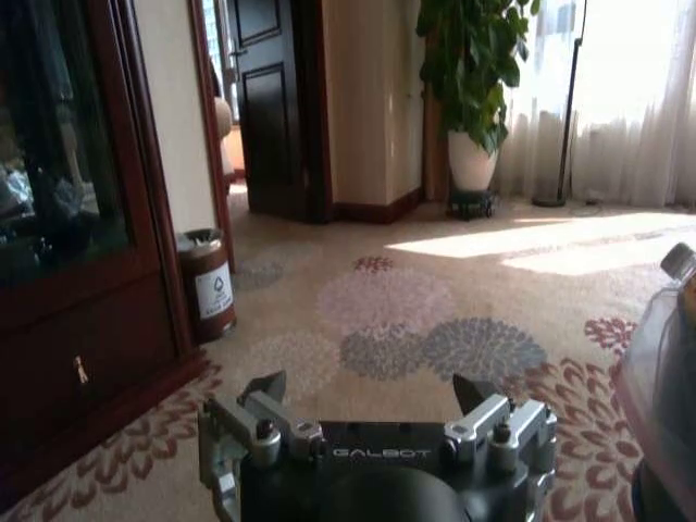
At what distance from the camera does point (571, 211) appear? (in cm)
It's about 225.0 centimetres away.
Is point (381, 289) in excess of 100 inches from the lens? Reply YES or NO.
NO
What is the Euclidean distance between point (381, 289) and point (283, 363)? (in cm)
Estimated: 53.5 centimetres.
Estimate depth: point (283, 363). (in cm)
110.1 centimetres.
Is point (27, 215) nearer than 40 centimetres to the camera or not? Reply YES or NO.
NO
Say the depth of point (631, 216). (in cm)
207.7 centimetres or so.
